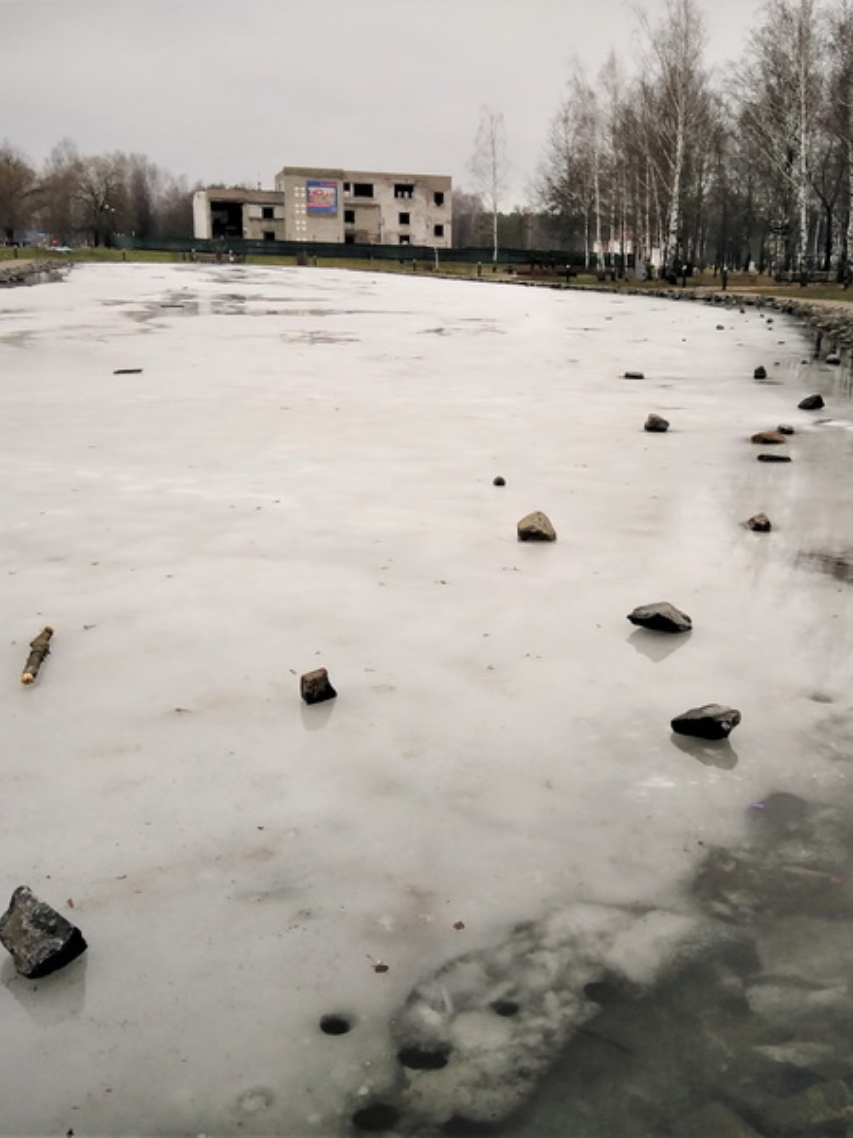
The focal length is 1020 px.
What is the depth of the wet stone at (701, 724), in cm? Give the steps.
Opposite edges: (670, 722), (740, 722)
Physical size ≈ 26.1 cm
Size in the image = 740 - 670 = 70 px
Depth = focal length · physical size / size in the image = 1020 · 26.1 / 70 = 380.3 cm
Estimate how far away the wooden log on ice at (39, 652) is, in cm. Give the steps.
Opposite edges: (45, 625), (29, 686)
Physical size ≈ 26.0 cm
Size in the image = √((45 - 29)² + (686 - 625)²) = 63 px
Depth = focal length · physical size / size in the image = 1020 · 26.0 / 63 = 421.0 cm
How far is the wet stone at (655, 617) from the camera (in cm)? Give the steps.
Opposite edges: (626, 615), (692, 620)
Physical size ≈ 30.7 cm
Size in the image = √((692 - 626)² + (620 - 615)²) = 66 px
Depth = focal length · physical size / size in the image = 1020 · 30.7 / 66 = 474.5 cm
